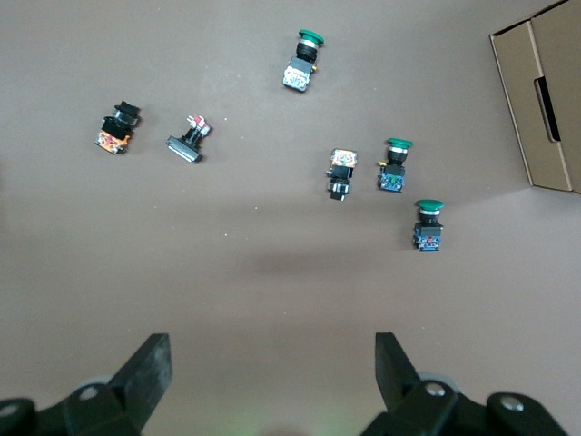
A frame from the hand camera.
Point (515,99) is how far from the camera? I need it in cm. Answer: 51.4 centimeters
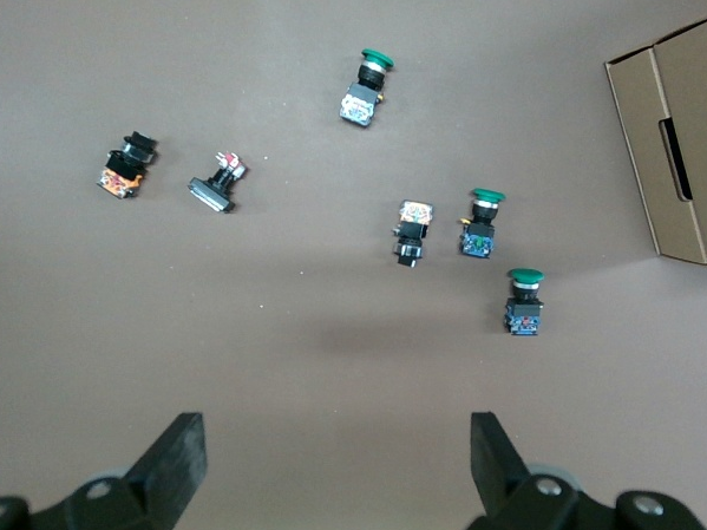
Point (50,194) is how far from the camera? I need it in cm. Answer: 56.6 centimeters
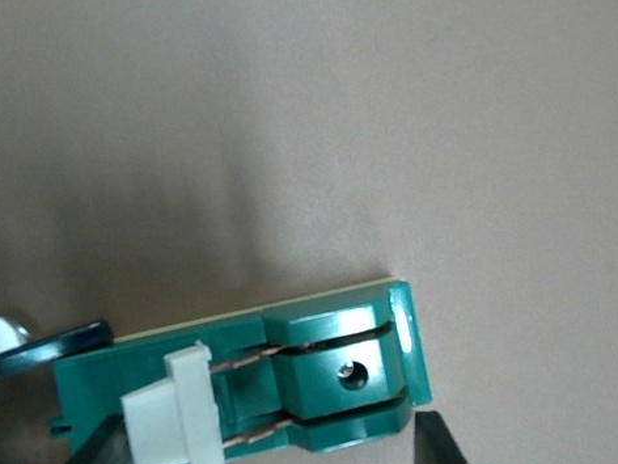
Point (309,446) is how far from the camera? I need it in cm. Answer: 14.8 centimeters
